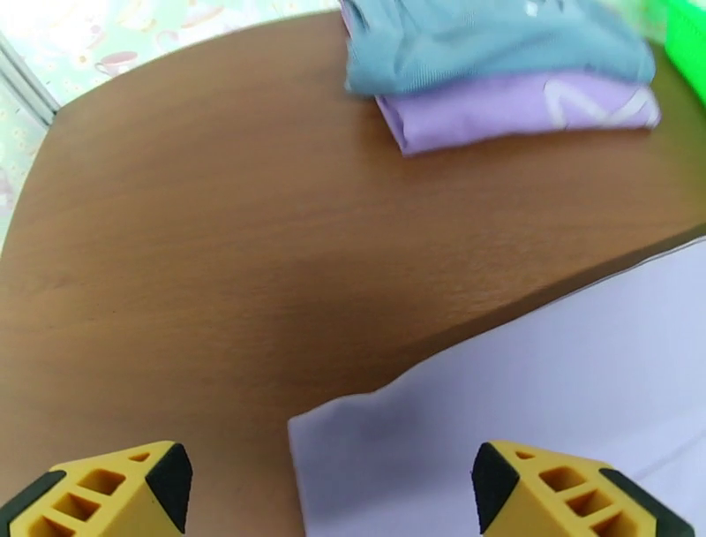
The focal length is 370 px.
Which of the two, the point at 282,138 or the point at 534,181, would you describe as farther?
the point at 282,138

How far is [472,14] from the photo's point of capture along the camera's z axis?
0.614 feet

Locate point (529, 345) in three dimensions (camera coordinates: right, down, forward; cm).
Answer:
(9.5, 3.3, 16.3)

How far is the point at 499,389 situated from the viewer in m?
0.16

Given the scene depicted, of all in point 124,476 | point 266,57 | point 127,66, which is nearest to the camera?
point 124,476

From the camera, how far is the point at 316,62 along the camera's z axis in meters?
0.26

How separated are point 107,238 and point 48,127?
0.33 meters

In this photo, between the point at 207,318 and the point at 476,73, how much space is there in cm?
21.2

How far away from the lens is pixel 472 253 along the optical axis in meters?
0.19

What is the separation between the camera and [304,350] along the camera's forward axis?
0.18 m

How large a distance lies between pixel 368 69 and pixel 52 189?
31.7 cm

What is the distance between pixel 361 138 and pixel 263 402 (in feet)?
0.55

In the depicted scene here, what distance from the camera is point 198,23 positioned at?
31.9 centimetres

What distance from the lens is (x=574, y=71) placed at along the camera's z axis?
0.587ft

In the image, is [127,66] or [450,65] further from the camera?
[127,66]

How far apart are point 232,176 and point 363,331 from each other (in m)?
0.13

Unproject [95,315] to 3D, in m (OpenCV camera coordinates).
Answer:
(-0.164, 0.025, 0.211)

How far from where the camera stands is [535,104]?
0.593ft

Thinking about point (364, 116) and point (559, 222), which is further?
point (364, 116)

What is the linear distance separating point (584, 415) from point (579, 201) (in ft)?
0.41

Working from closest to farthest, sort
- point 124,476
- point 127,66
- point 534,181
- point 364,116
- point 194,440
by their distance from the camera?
1. point 124,476
2. point 194,440
3. point 534,181
4. point 364,116
5. point 127,66

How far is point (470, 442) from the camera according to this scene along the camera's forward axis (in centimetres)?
15.2

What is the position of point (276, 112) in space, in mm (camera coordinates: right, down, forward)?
(-43, -120, 247)
